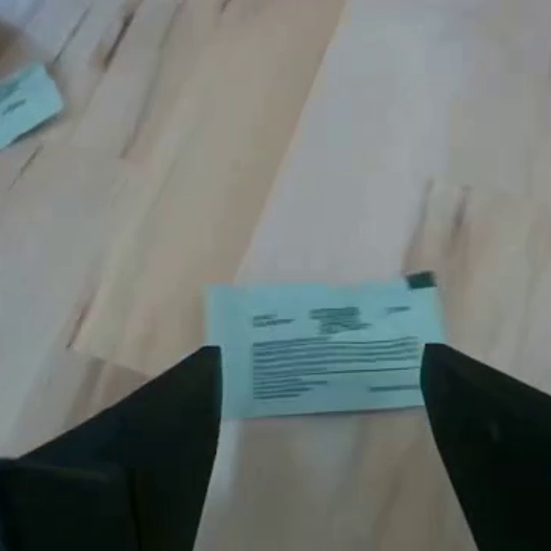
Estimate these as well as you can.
| the light green Stevia sachet from gripper fingertips (cm) | 1.8 |
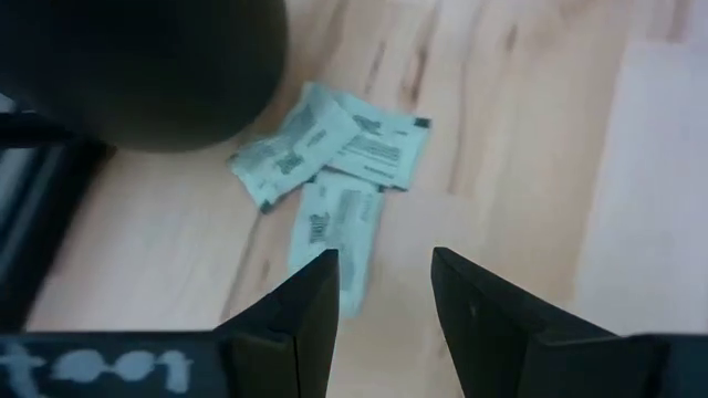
| the packets seen at column 335, row 163 from gripper fingertips (cm) | 6.0 |
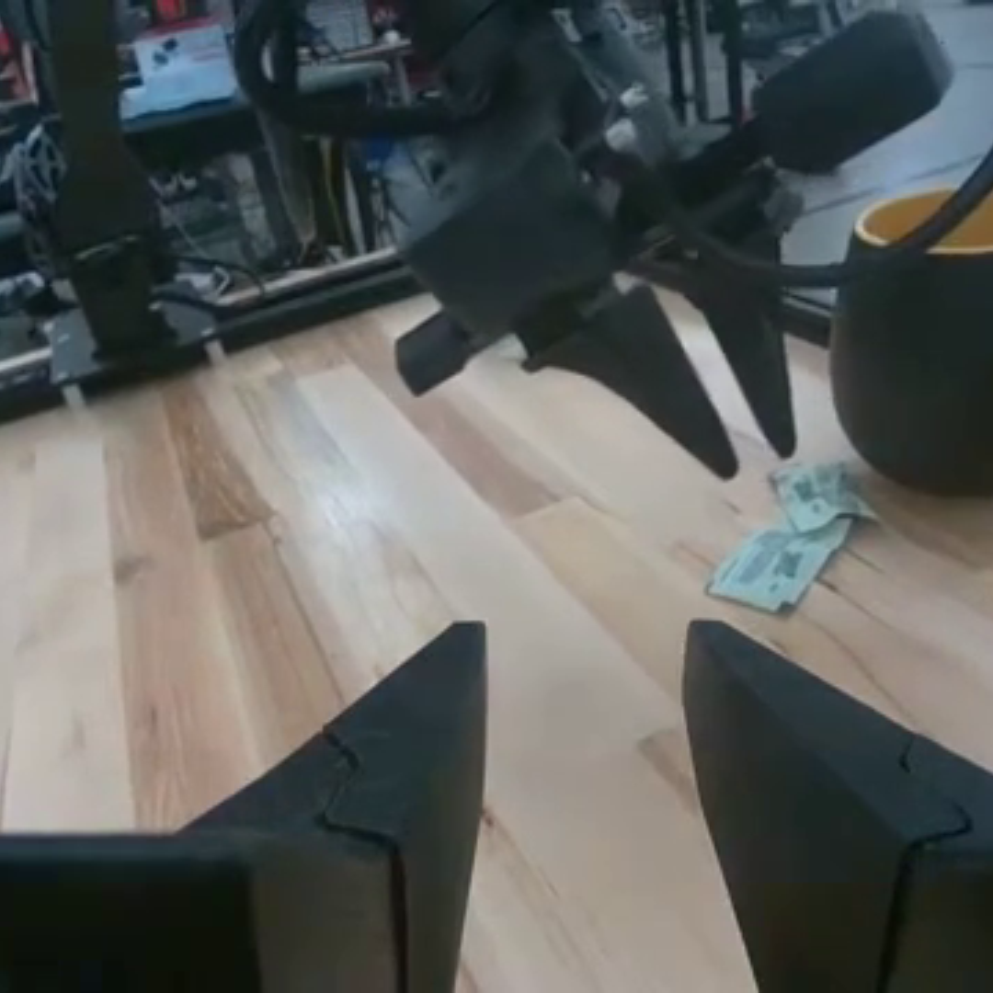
| the yellow-orange cup seen at column 986, row 326 from gripper fingertips (cm) | 26.8 |
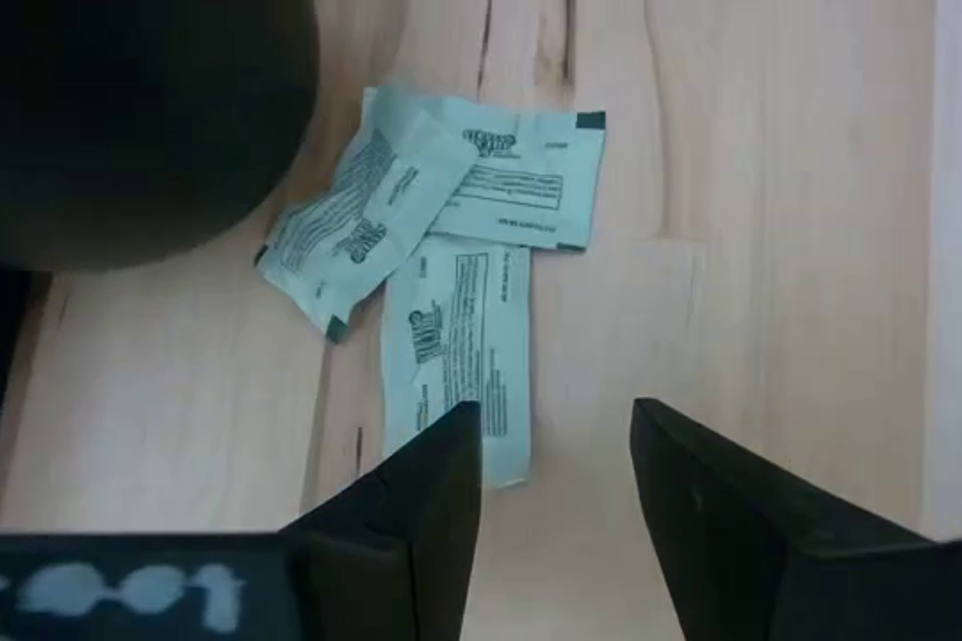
| the dark cup seen at column 114, row 107 from gripper fingertips (cm) | 9.1 |
